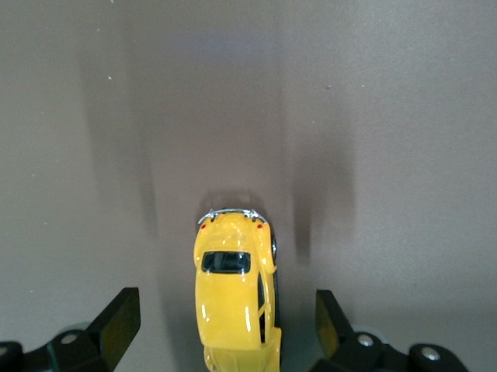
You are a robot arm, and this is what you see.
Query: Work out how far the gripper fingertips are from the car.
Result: 0.9cm.
